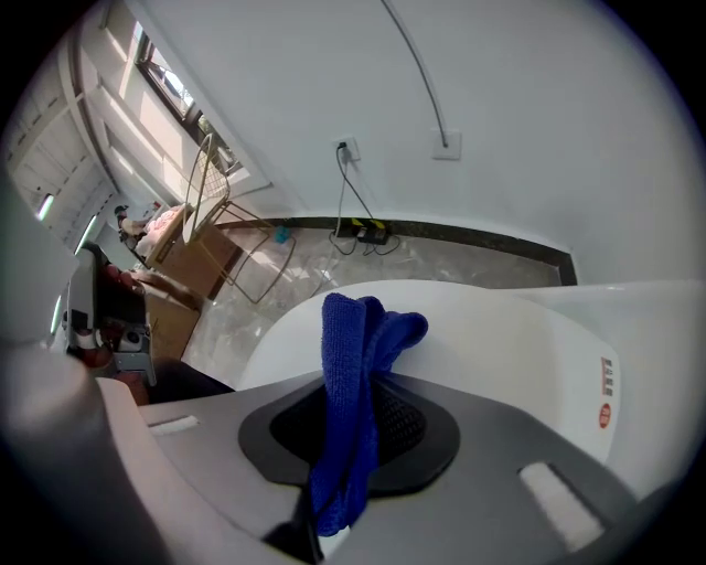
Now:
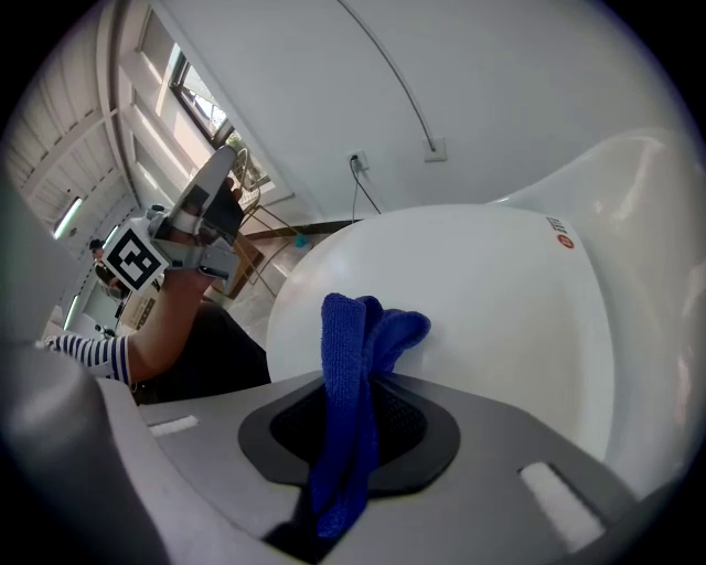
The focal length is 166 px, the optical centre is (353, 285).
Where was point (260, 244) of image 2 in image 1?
[239, 235]
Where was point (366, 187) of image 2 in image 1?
[355, 181]
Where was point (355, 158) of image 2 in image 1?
[344, 146]
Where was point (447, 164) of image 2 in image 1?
[459, 164]
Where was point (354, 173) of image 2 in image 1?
[341, 165]
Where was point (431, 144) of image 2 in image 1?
[444, 138]
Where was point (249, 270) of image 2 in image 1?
[228, 267]
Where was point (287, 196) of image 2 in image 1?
[264, 186]
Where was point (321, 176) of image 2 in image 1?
[302, 165]
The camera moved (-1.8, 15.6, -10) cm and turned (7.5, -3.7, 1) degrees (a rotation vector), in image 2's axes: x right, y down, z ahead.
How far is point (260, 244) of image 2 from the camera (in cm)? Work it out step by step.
Same point in image 1: (239, 235)
Lens distortion: too large to triangulate
Estimated depth ≈ 155.9 cm
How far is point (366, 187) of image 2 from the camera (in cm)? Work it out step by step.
Same point in image 1: (355, 181)
Lens distortion: too large to triangulate
Estimated depth ≈ 77.6 cm
